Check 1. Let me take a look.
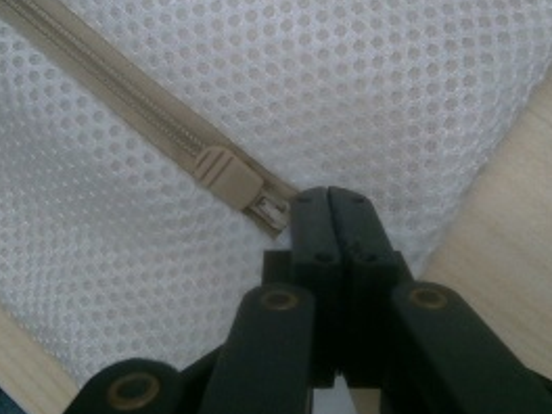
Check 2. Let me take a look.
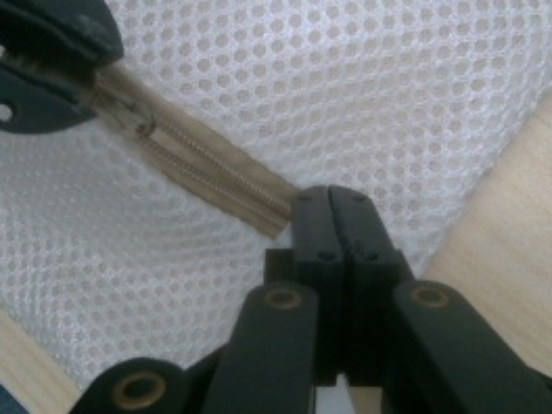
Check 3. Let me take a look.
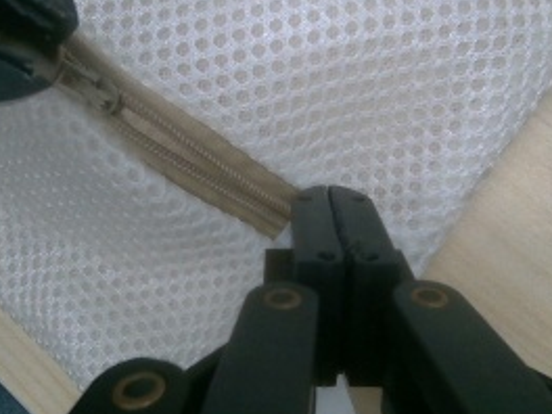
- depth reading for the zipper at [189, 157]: 109 mm.
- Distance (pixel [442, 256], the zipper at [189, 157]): 65 mm.
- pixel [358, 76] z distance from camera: 103 mm.
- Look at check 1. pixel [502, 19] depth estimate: 102 mm.
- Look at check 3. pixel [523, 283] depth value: 106 mm.
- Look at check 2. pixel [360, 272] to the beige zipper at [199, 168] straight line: 58 mm.
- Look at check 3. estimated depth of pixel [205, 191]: 109 mm.
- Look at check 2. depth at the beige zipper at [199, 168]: 108 mm.
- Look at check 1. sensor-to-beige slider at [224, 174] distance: 113 mm.
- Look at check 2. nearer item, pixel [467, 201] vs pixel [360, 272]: Pixel [360, 272].
